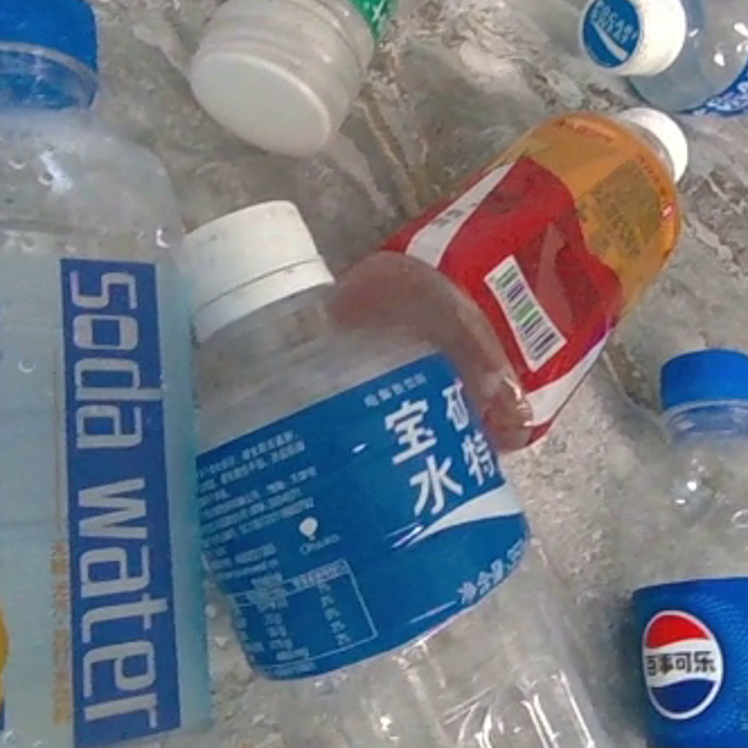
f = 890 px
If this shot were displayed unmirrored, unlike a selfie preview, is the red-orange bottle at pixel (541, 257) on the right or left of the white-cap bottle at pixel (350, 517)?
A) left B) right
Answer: B) right
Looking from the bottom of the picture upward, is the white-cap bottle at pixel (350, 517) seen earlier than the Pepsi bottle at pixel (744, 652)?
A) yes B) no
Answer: B) no
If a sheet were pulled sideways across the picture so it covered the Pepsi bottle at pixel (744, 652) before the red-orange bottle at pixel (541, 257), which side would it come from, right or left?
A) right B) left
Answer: A) right
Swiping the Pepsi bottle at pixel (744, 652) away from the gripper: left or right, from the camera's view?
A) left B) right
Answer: B) right
